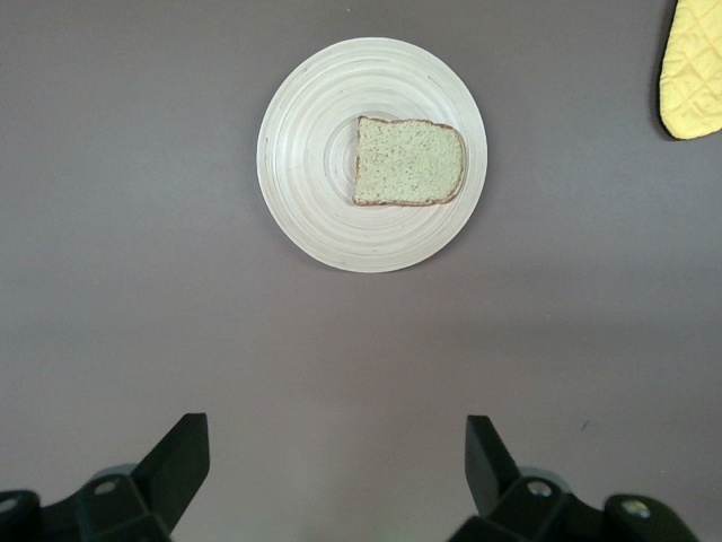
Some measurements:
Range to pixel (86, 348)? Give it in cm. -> Approximately 65.9 cm
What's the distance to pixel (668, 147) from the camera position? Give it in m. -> Approximately 0.593 m
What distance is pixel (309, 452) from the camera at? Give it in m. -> Approximately 0.668 m
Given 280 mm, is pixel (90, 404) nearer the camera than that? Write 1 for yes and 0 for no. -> 0
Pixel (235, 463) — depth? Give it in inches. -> Approximately 26.6 in
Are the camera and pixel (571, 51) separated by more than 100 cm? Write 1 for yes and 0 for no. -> 0
